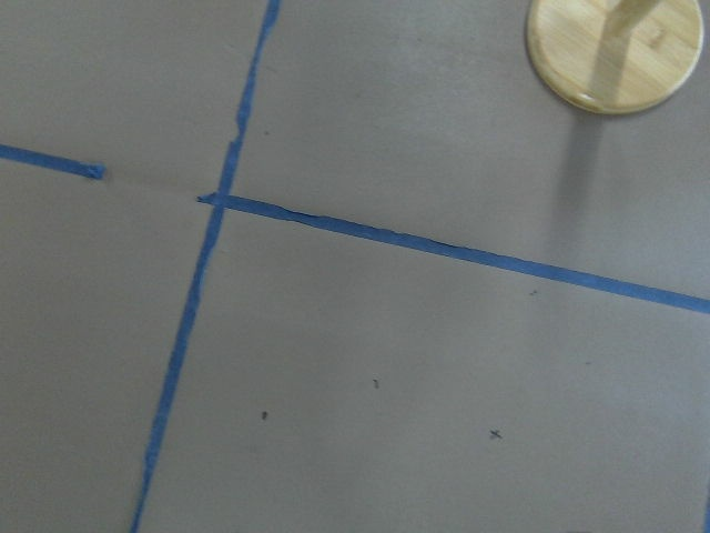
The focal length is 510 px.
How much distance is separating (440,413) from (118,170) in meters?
0.300

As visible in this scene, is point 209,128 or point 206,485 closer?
point 206,485

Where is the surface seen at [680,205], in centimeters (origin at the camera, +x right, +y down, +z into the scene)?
(24.6, -4.5, 38.9)

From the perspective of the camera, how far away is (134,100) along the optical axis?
0.391 meters

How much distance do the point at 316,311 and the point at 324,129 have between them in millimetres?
138

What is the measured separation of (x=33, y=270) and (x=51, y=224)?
3.6 cm

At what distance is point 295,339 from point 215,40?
9.35 inches

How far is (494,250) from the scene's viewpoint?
0.384 metres

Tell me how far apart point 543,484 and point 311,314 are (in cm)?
20.7

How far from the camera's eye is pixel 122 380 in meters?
0.372

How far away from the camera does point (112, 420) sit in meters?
0.369

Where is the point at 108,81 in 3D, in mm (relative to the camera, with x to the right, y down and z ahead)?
(-190, -140, 392)

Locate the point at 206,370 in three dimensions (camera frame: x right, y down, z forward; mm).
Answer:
(-109, 77, 373)

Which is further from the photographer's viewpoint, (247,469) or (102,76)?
(102,76)

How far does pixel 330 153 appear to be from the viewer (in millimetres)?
389

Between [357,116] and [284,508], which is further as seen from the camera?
[357,116]

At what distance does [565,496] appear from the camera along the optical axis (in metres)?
0.369

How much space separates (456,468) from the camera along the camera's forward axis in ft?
1.213

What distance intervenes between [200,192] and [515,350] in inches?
10.30

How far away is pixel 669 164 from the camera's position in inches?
15.41

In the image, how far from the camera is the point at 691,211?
0.388 m
